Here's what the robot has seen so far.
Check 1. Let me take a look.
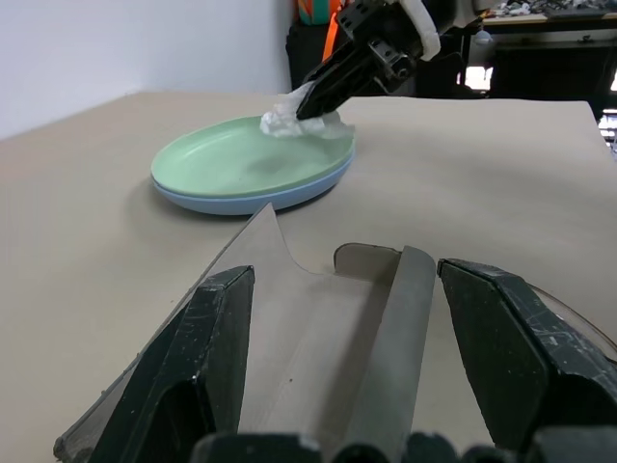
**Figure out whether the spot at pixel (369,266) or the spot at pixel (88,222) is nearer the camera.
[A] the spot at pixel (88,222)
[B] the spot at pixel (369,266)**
[B] the spot at pixel (369,266)

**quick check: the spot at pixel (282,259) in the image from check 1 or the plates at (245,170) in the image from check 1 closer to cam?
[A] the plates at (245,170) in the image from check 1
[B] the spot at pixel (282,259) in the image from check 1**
[B] the spot at pixel (282,259) in the image from check 1

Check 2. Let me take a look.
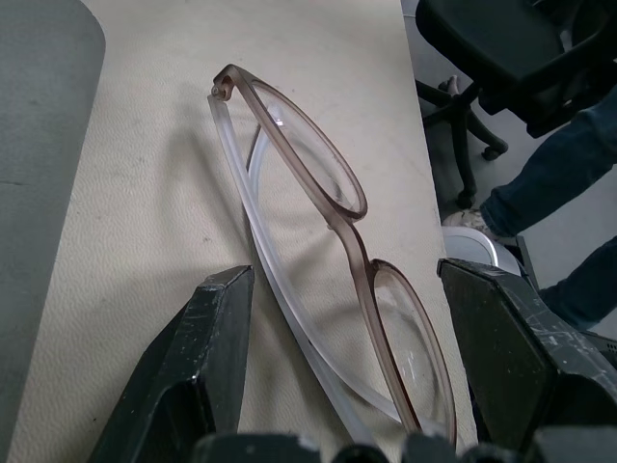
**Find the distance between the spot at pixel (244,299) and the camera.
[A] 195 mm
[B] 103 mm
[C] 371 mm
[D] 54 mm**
[B] 103 mm

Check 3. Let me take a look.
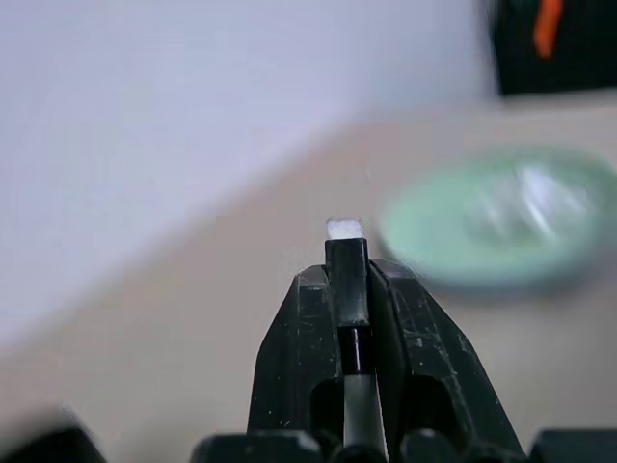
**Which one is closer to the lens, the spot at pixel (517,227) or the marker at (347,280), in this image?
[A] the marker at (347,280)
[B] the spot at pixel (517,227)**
[A] the marker at (347,280)

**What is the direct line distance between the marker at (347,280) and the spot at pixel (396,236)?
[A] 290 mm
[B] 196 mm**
[A] 290 mm

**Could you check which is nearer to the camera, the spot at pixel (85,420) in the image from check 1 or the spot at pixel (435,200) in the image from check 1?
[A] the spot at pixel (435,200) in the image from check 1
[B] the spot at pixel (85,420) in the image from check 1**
[B] the spot at pixel (85,420) in the image from check 1

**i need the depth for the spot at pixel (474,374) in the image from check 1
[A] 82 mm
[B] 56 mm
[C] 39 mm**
[A] 82 mm

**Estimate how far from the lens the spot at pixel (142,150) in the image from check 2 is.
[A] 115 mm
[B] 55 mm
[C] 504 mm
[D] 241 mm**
[A] 115 mm

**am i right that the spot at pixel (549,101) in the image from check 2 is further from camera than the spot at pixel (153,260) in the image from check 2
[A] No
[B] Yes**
[B] Yes

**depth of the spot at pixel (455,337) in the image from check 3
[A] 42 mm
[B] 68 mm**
[B] 68 mm

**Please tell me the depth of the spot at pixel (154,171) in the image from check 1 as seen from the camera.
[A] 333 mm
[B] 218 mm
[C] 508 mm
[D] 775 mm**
[A] 333 mm

